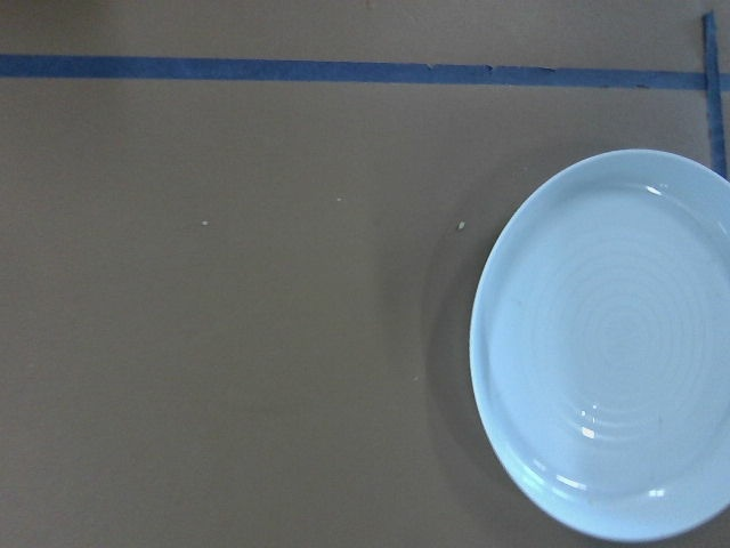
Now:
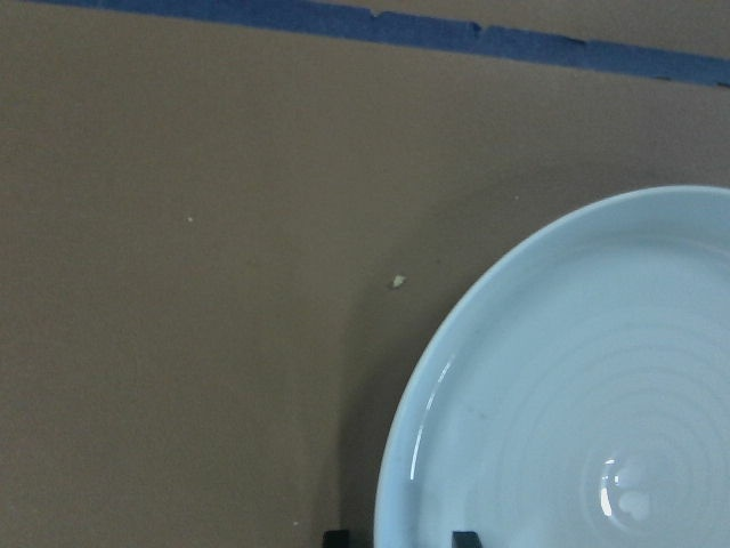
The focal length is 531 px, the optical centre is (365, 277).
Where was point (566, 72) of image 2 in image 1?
[545, 89]
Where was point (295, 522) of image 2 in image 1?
[418, 376]
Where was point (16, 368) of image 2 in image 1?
[250, 296]
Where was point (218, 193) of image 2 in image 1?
[352, 182]
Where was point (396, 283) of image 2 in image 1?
[460, 227]
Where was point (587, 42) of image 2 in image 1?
[556, 70]
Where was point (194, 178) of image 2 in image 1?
[338, 175]
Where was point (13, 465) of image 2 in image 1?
[254, 354]
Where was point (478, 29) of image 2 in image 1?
[490, 68]
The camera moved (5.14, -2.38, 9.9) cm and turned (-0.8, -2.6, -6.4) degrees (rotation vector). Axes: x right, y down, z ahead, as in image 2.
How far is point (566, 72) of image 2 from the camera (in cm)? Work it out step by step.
Same point in image 1: (545, 89)
Lens distortion: small
Corrected for the turn = (545, 89) rotated by (0.8, 2.6, 6.4) degrees = (594, 100)
Disparity in x = 594 − 566 = 28 px
Pixels from centre = 594 − 365 = 229 px
Depth = (focal length × move right − pixels from centre × move ahead) ÷ disparity = (531 × 5.14 − 229 × 9.9) ÷ 28 = (2729.34 − 2267.1) ÷ 28 = 462.24 ÷ 28 = 16.5 cm
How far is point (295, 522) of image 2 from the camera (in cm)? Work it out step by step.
Same point in image 1: (418, 376)
Lens distortion: small
Corrected for the turn = (418, 376) rotated by (0.8, 2.6, 6.4) degrees = (431, 375)
Disparity in y = 375 − 522 = -147 px
Pixels from centre = 375 − 277 = 98 px
Depth = (focal length × move down − pixels from centre × move ahead) ÷ disparity = (531 × (-2.38) − 98 × 9.9) ÷ (-147) = (-1263.78 − 970.2) ÷ (-147) = -2233.98 ÷ (-147) = 15.2 cm
